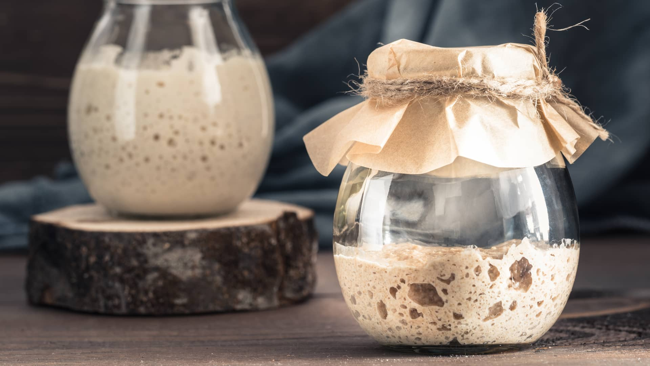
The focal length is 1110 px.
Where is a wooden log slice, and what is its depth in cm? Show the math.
Location: (172, 260)
Edge pixels: (28, 264), (315, 256)
Apparent span = √((315 − 28)² + (264 − 256)²) = 287 px
Physical span ≈ 15.2 cm
Distance = focal length × physical span / apparent span = 1110 × 15.2 / 287 = 58.8 cm
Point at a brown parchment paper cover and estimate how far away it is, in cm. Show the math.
Location: (452, 117)
Edge pixels: (303, 138), (602, 130)
Apparent span = √((602 − 303)² + (138 − 130)²) = 299 px
Physical span ≈ 12.2 cm
Distance = focal length × physical span / apparent span = 1110 × 12.2 / 299 = 45.3 cm
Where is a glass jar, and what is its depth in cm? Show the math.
Location: (457, 255)
Edge pixels: (336, 259), (578, 253)
Apparent span = √((578 − 336)² + (259 − 253)²) = 242 px
Physical span ≈ 9.9 cm
Distance = focal length × physical span / apparent span = 1110 × 9.9 / 242 = 45.4 cm
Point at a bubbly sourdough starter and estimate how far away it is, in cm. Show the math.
Location: (457, 291)
Edge pixels: (344, 293), (570, 289)
Apparent span = √((570 − 344)² + (293 − 289)²) = 226 px
Physical span ≈ 9.2 cm
Distance = focal length × physical span / apparent span = 1110 × 9.2 / 226 = 45.2 cm
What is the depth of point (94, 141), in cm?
60.4
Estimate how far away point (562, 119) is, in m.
0.471
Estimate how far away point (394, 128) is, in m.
0.457
